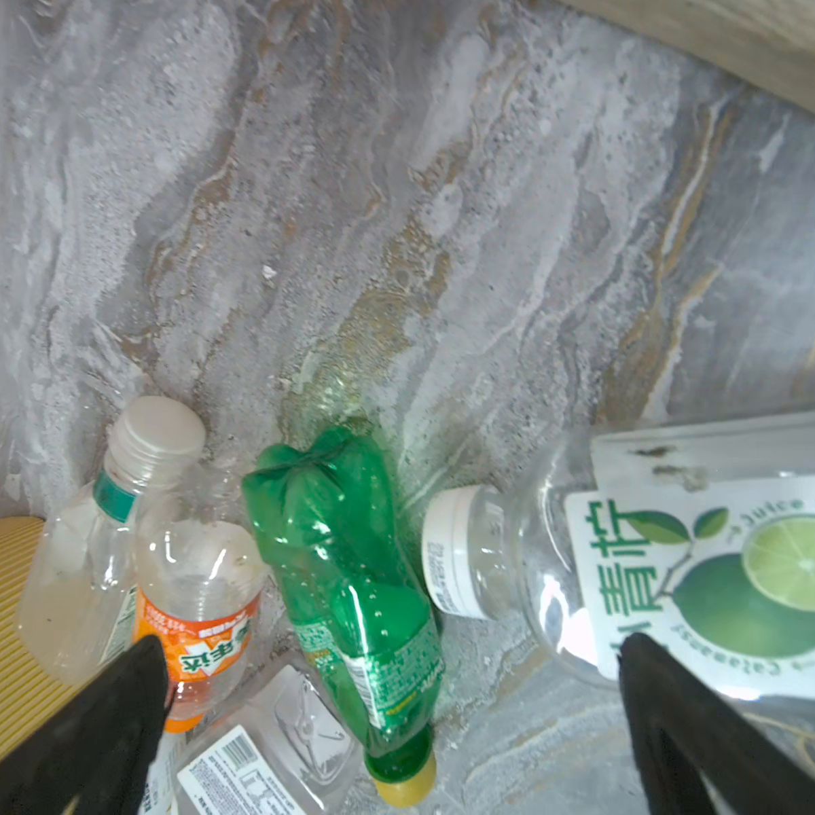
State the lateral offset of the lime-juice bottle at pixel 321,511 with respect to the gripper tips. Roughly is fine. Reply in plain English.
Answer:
It comes to 28 millimeters left.
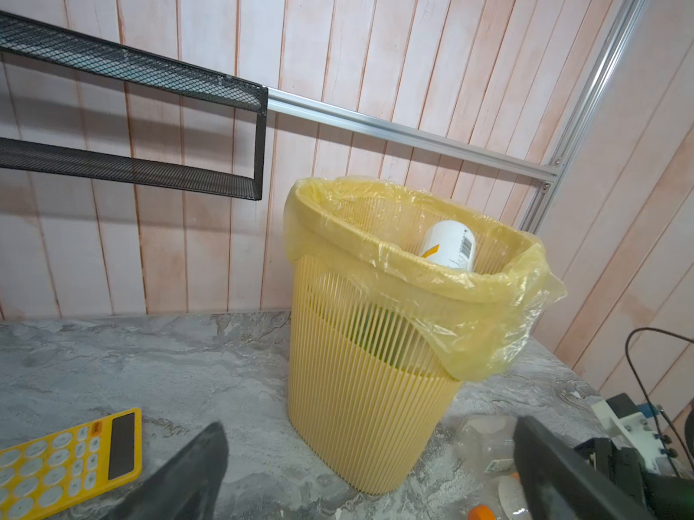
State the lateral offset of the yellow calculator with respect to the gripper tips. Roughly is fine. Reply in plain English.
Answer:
It comes to 315 millimeters left.
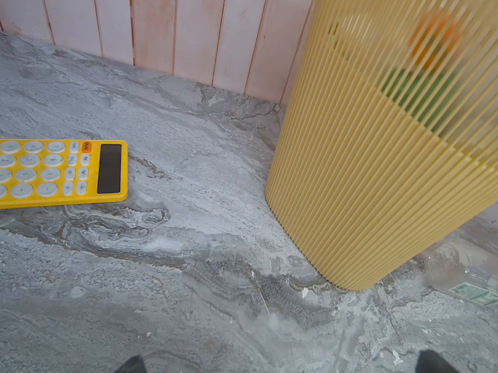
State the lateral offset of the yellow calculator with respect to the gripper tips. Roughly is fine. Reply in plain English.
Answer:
It comes to 259 millimeters left.
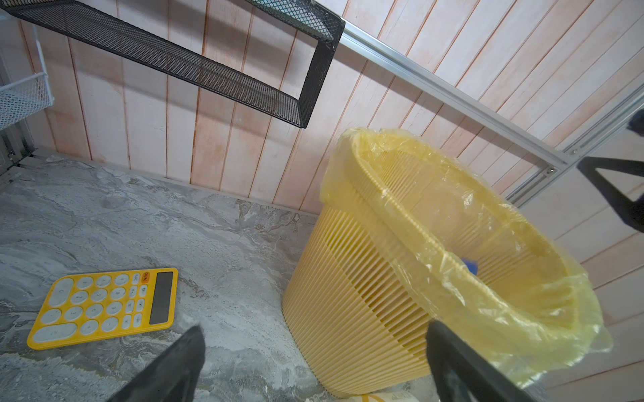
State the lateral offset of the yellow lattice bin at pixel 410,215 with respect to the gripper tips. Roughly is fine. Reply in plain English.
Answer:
It comes to 72 millimeters right.
